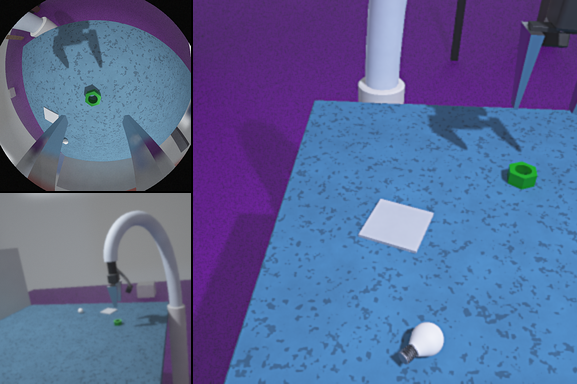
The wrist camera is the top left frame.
Check if the nut located at (91,101) is closer to camera than the point at (91,53). -> No
Verify: the bulb located at (65,141) has smaller depth from the camera than the point at (63,52). -> No
How far does the tile located at (50,115) lie from the point of view of this shot? Measure in cm. A rough figure will do. -> Roughly 23 cm.
Find the depth of the point at (89,152). Measure in cm. A rough figure will do. -> It's roughly 37 cm from the lens.
Looking at this photo, is the point at (151,125) or the point at (125,88) farther from where the picture was taken? -> The point at (151,125) is deeper.
